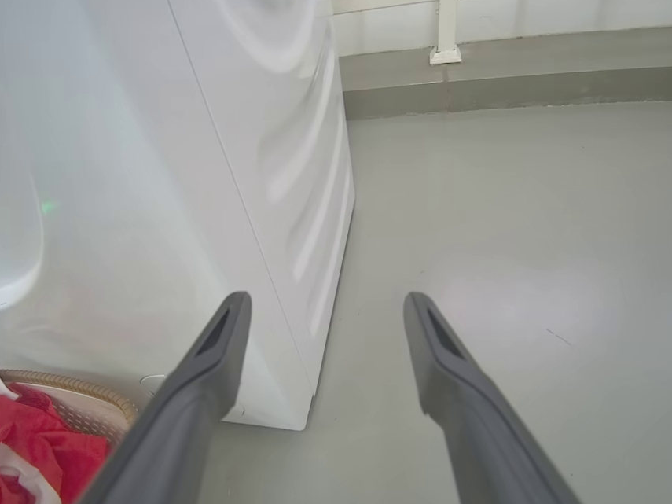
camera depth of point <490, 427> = 68 mm.
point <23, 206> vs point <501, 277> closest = Point <23, 206>.
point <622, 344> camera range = 496 mm.
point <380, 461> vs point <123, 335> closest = Point <123, 335>.
